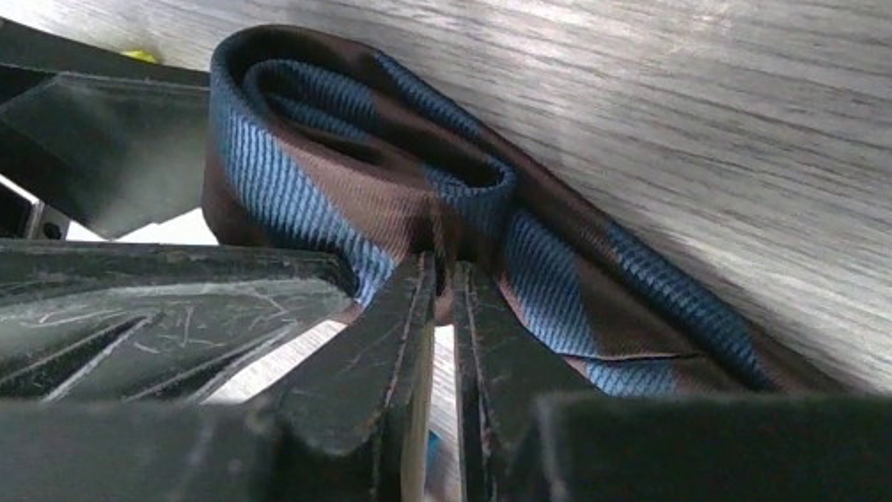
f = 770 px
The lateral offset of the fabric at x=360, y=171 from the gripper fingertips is 14mm to the left.
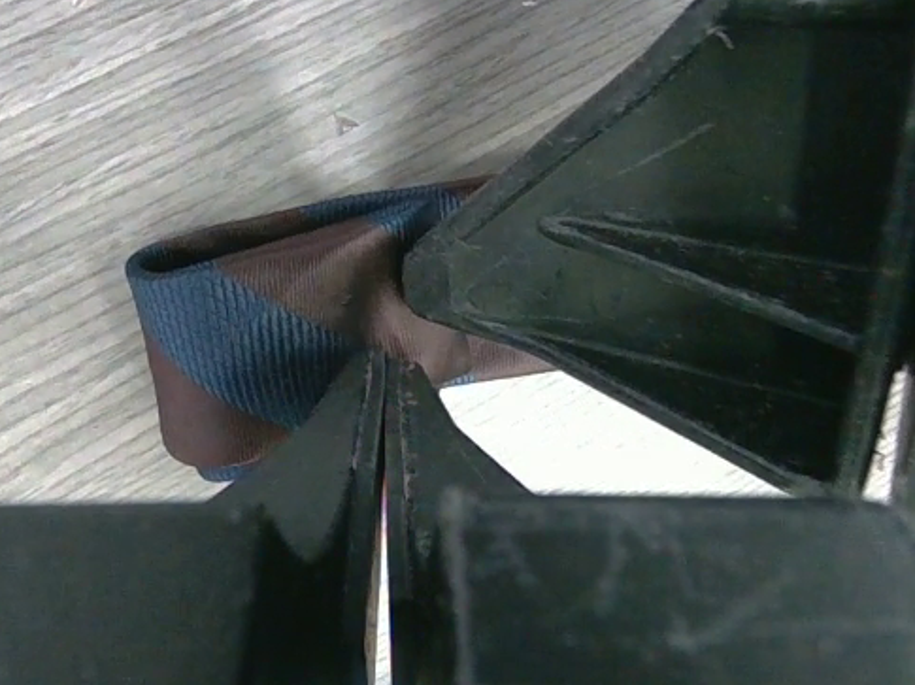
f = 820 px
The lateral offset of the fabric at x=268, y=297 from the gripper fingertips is 18mm to the left.
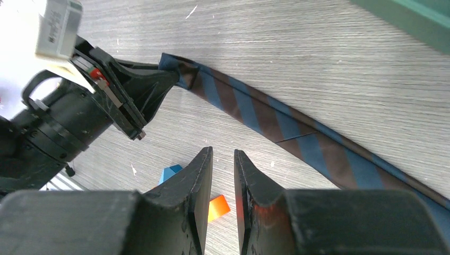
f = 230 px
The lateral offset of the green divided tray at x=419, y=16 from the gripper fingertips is 116mm to the right.
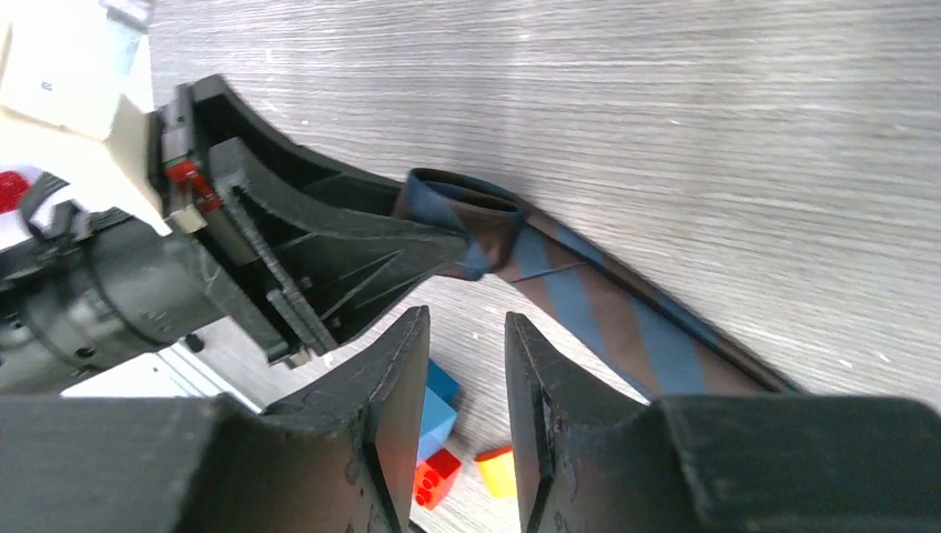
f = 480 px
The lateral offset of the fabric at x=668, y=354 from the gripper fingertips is 90mm to the right.
